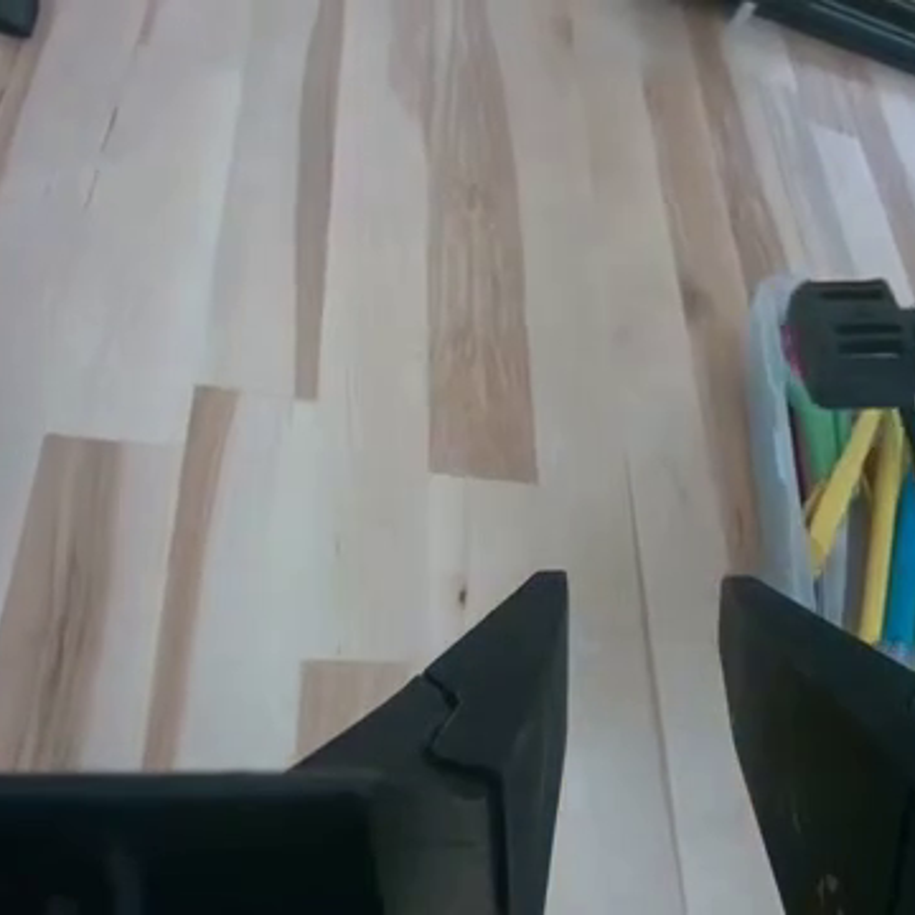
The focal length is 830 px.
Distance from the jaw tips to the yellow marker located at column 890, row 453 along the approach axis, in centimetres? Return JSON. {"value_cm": 28.1}
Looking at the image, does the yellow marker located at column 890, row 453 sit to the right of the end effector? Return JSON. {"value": true}
